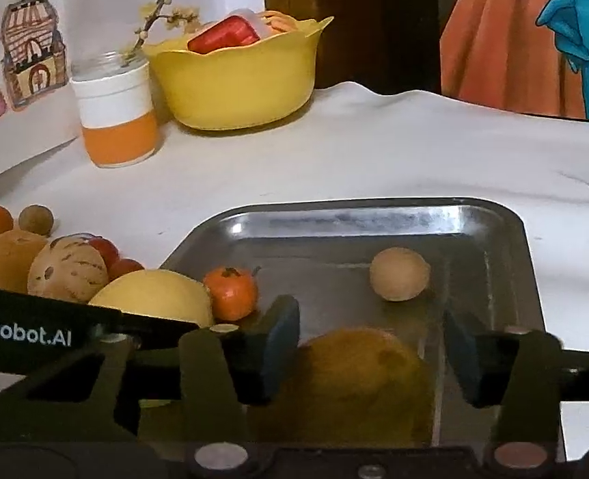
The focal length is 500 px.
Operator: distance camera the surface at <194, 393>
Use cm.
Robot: 7.6
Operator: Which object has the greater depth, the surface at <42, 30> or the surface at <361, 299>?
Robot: surface at <42, 30>
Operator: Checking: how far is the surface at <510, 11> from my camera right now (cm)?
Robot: 67.2
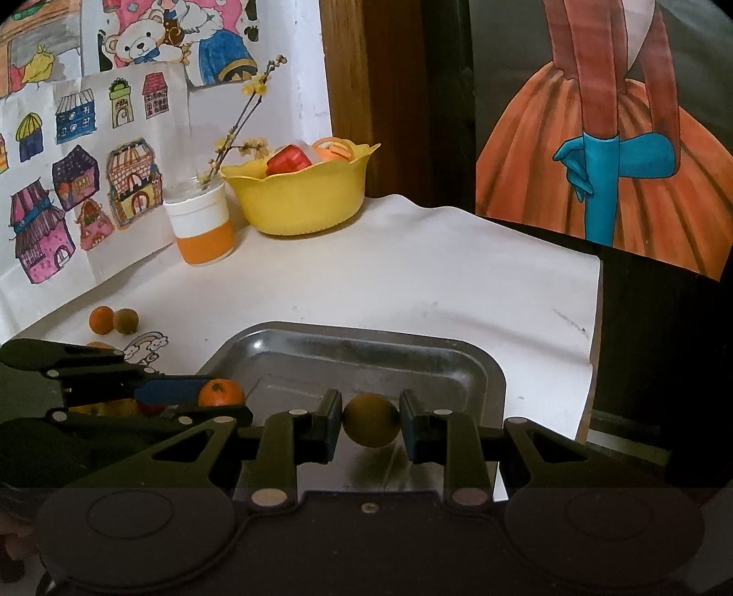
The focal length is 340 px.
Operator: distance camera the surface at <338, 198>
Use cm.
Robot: 39.8
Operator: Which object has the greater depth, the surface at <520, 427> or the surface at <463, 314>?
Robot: surface at <463, 314>
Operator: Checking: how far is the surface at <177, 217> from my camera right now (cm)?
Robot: 35.6
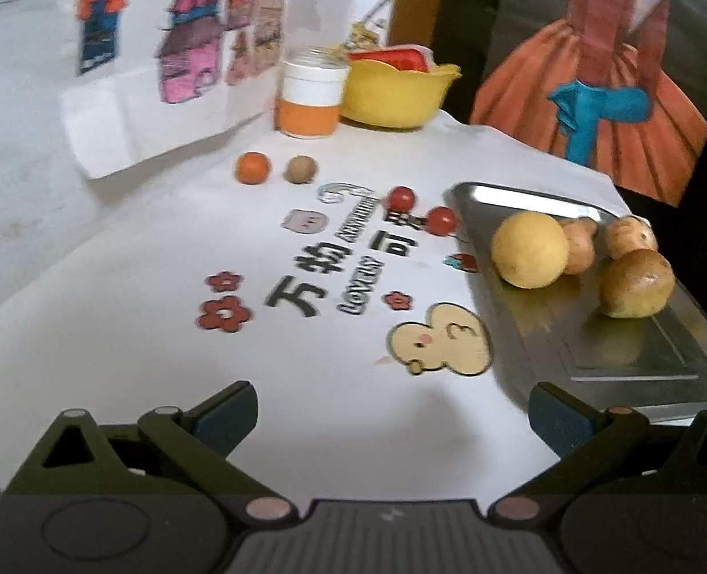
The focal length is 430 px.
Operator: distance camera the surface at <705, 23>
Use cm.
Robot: 57.4
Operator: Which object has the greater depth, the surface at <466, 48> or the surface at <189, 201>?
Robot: surface at <466, 48>
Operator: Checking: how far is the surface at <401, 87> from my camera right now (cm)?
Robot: 50.5
